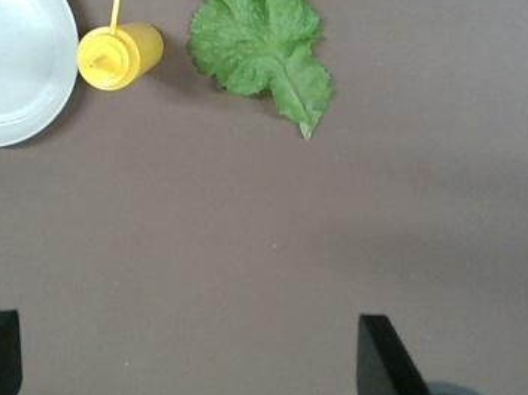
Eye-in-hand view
how far from the lettuce @ 263,45 are the gripper tips right now
Options: 25.1 in | 16.0 in
=> 16.0 in
